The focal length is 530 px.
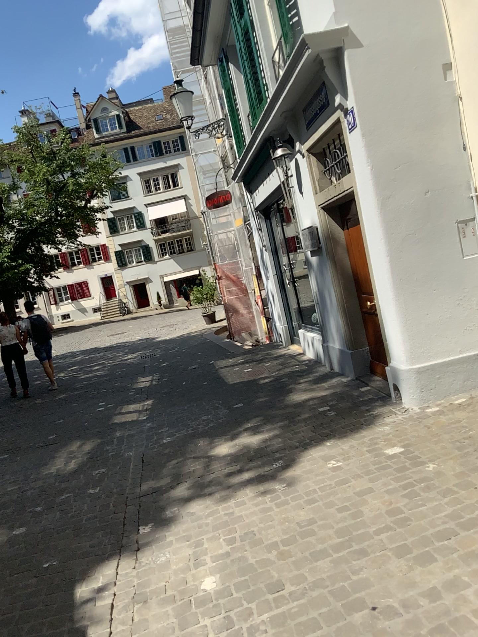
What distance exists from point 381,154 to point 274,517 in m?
2.84

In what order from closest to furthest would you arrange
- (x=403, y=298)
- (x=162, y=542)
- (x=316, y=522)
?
(x=316, y=522) < (x=162, y=542) < (x=403, y=298)

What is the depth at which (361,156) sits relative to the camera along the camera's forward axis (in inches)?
164

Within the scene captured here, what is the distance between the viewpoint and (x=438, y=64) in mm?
4160

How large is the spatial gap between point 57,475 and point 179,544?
221cm

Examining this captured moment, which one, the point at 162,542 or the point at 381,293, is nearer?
the point at 162,542

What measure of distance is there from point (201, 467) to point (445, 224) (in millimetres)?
2750

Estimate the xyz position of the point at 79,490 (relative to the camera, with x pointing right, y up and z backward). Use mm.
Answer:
(-1297, -1405, -4281)

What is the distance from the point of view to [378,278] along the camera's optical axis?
14.2ft

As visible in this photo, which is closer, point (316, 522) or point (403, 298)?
point (316, 522)

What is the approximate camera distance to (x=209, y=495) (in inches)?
141

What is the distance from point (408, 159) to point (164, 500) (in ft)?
10.4

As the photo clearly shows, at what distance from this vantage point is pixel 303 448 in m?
3.99

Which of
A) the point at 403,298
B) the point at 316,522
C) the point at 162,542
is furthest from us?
the point at 403,298

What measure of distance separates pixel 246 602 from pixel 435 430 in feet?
6.55

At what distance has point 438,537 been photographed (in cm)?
240

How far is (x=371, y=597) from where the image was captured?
2135mm

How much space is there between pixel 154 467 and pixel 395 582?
2636 mm

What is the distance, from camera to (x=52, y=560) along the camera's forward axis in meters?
3.18

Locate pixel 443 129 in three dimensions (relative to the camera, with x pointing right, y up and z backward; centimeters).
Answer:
(161, 148, -419)

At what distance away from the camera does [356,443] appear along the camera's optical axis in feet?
12.5

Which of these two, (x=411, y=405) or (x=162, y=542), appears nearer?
(x=162, y=542)

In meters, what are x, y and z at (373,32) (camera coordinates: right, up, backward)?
(1.04, 2.21, -4.12)
